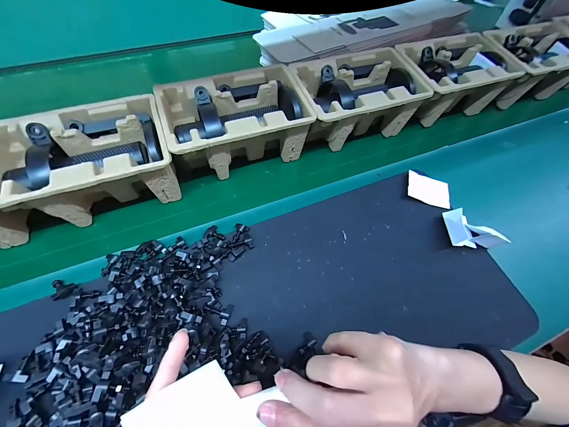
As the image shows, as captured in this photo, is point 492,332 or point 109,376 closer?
point 109,376

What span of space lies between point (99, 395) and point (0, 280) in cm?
26.8

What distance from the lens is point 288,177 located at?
50.0 cm

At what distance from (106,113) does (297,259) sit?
36.3cm

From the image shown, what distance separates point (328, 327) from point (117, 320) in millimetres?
266

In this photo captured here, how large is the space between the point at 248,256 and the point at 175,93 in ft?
0.943

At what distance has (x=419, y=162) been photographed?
1.614 feet

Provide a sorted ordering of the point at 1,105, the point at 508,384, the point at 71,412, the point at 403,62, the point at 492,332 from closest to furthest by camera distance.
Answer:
the point at 508,384 → the point at 71,412 → the point at 492,332 → the point at 403,62 → the point at 1,105

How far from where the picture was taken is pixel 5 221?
0.337 metres

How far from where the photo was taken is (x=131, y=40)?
890 mm

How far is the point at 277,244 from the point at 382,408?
0.263 m

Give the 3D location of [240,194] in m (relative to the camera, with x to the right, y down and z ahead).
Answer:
(-0.080, -0.036, 0.464)

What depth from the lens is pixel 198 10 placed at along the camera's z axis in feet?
3.092

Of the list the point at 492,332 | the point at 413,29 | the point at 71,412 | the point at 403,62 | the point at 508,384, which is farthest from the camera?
the point at 413,29

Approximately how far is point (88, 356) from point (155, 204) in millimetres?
228

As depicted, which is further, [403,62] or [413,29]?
[413,29]

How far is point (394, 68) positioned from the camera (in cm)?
48.6

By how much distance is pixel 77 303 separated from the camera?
0.327m

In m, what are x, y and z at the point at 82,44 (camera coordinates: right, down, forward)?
(-0.636, -0.533, 0.796)

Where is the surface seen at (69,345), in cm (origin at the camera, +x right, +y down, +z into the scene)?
(-25.7, 15.8, 30.1)

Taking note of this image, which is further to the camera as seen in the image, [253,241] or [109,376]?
[253,241]

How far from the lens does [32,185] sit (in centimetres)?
32.6

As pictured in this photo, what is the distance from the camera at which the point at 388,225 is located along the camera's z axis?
1.388ft
